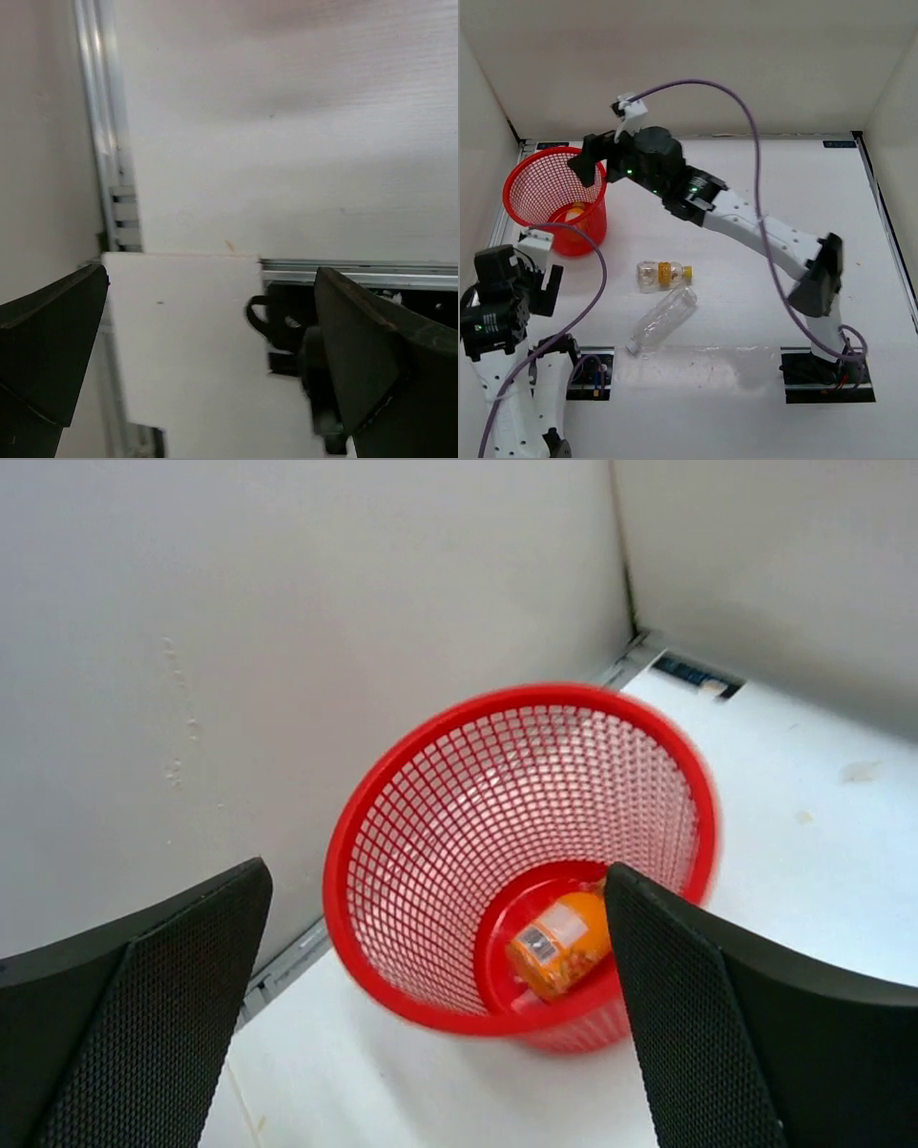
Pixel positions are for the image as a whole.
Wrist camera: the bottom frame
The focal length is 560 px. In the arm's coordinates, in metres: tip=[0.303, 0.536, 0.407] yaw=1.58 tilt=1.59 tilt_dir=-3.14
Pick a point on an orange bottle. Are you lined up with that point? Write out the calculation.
Orange bottle: pixel (560, 945)
Going straight down, the gripper lands at: (631, 1137)
Error right in the image ≈ -0.024 m
Error up in the image ≈ 0.130 m
Image right, in the arm's axes = (cos(yaw), sin(yaw)) = (cos(1.58), sin(1.58)) = (-0.009, 1.000)
Image up, in the arm's axes = (-sin(yaw), cos(yaw)) = (-1.000, -0.009)
Move = error right * image right + error up * image up = -0.024 * (-0.009, 1.000) + 0.130 * (-1.000, -0.009) = (-0.130, -0.025) m
Goal = tip + move = (0.303, 0.536) + (-0.130, -0.025) = (0.173, 0.511) m
Length of the move = sqrt((-0.130)^2 + (-0.025)^2) = 0.132 m
Lined up (within 0.02 m)? 0.132 >= 0.02, so no
